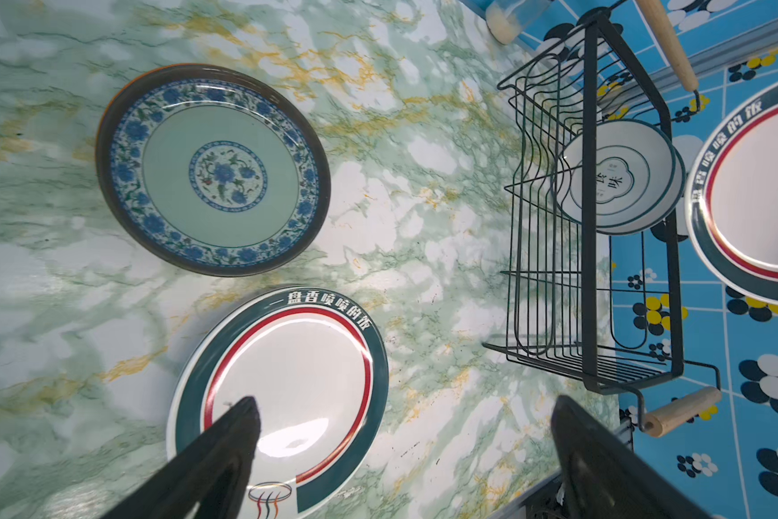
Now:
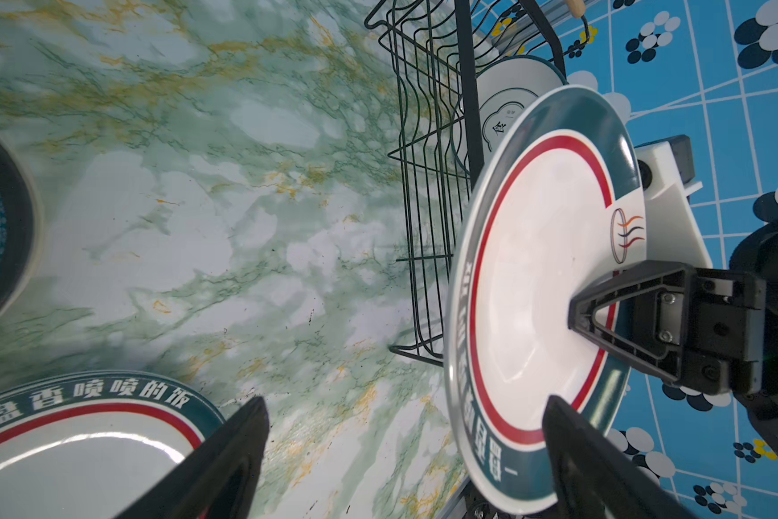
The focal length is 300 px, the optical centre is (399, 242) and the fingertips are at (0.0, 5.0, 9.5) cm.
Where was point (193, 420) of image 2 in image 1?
[367, 341]
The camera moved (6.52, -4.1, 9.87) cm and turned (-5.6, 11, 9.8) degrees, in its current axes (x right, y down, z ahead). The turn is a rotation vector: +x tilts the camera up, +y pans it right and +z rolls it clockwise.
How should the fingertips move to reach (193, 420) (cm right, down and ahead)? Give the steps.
Same point in image 1: (367, 341)
Lens distortion: small
With the camera's turn undone = (367, 341) rotated by (5.6, -11, -9.8) degrees = (324, 321)
Disparity in x = 324 - 193 = 131 px
Pixels from centre = 324 - 399 = -75 px
Depth = (focal length · move right - pixels from centre · move ahead) / disparity = (300 · 6.52 - (-75) · 9.87) / 131 = (1956 - (-740.25)) / 131 = 2696.25 / 131 = 20.6 cm
Right of the camera ≈ -14.2 cm
Down from the camera ≈ 11.5 cm
From the fingertips = (right, down, depth) - fingertips = (-14.2, 11.5, 20.6) - (0.0, 5.0, 9.5) = (-14.2, 6.5, 11.1) cm
Would the fingertips close on that exact spot? no
